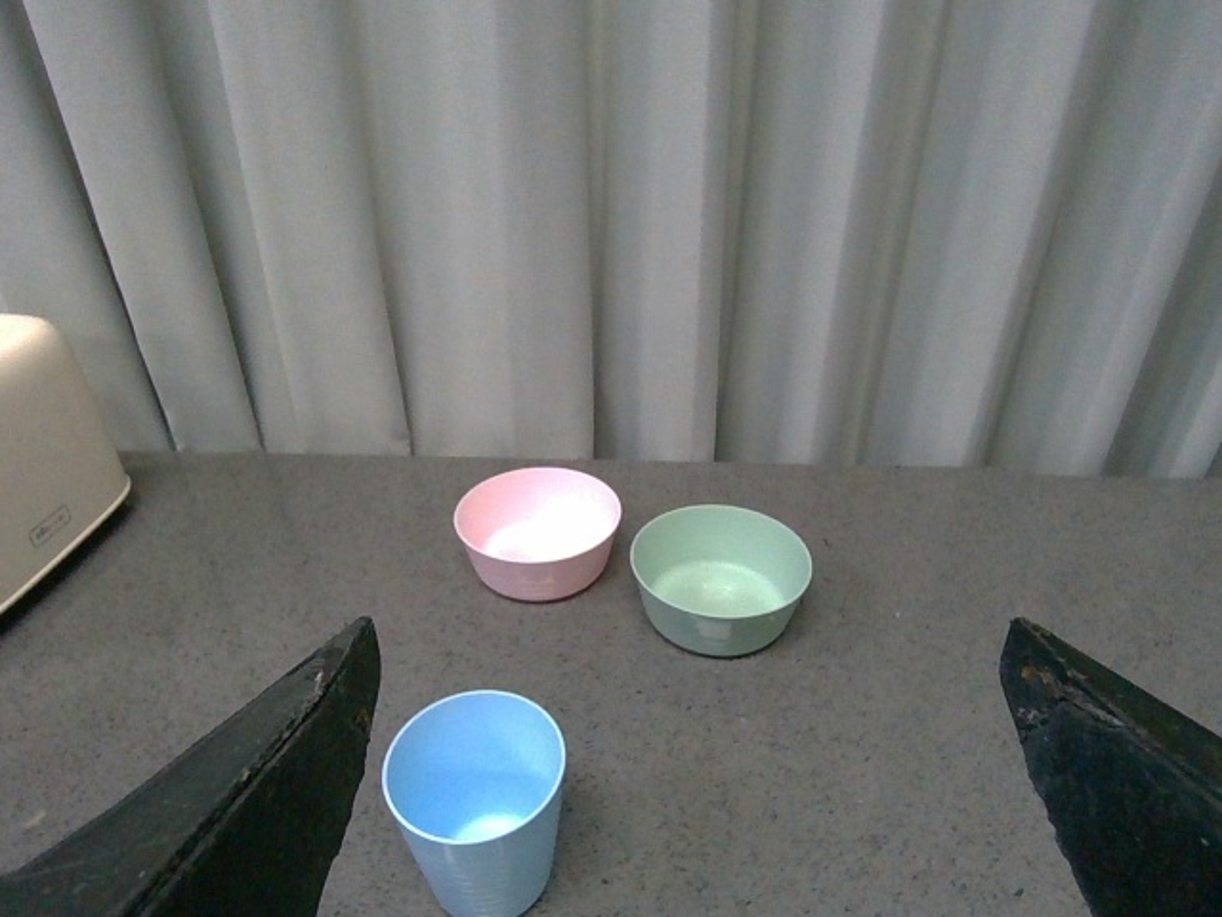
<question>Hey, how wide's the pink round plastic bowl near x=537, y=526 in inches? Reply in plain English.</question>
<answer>The pink round plastic bowl near x=537, y=526: about 4.4 in.</answer>
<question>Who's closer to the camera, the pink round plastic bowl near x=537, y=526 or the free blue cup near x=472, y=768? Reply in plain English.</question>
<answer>The free blue cup is the nearer one.</answer>
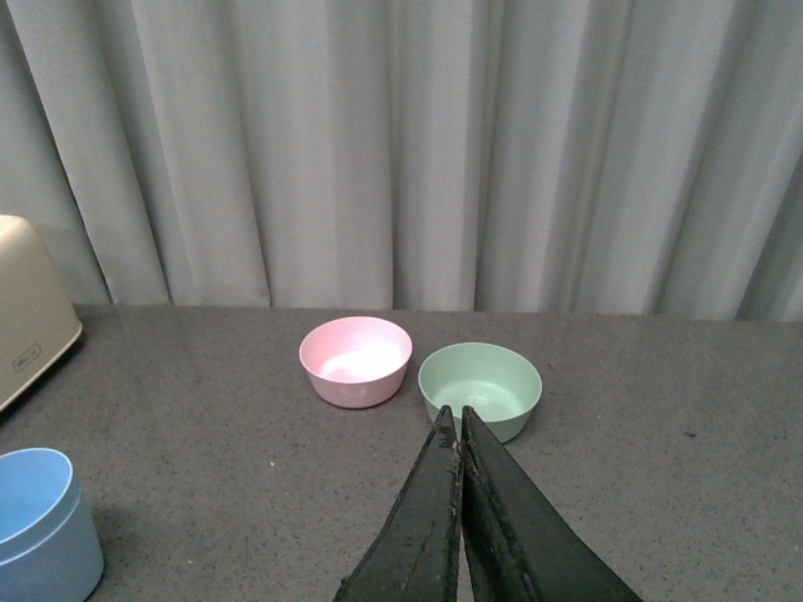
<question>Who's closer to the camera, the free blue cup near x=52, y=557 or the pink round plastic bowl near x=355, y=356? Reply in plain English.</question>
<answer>The free blue cup is the nearer one.</answer>
